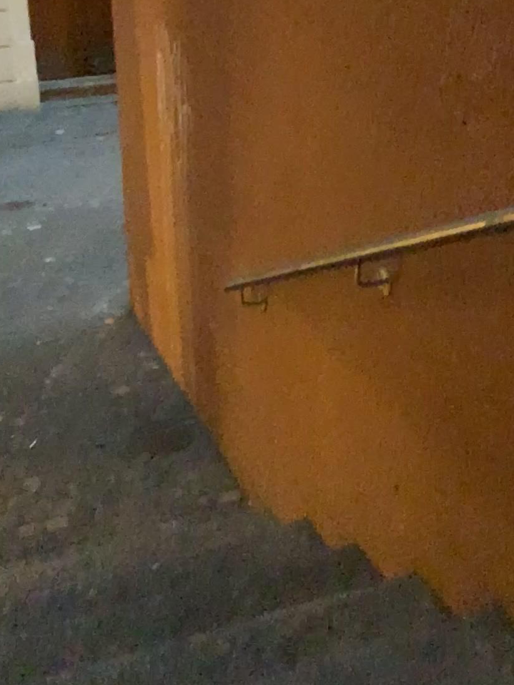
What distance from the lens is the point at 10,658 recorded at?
98.1 inches

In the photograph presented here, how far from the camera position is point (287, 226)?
9.71 feet

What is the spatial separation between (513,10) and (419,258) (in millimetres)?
680

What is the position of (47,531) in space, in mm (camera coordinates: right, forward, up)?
(-753, 3683, -675)

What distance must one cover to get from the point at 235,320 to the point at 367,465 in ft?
3.39

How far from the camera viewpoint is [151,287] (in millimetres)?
4874

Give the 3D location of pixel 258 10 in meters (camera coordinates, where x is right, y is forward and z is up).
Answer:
(0.01, 2.89, 0.99)

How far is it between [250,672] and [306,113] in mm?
1428

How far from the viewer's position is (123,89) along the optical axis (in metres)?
4.58

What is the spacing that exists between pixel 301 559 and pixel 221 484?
3.30ft

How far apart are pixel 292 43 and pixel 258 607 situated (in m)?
1.50

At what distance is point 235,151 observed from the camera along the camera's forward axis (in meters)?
3.29

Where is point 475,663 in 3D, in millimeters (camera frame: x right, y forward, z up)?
(404, 1914, -588)

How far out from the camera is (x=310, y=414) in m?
3.02

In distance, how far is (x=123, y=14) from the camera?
4.42 m

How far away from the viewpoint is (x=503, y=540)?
209 cm

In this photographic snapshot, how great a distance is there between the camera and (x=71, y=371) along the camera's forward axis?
482 cm
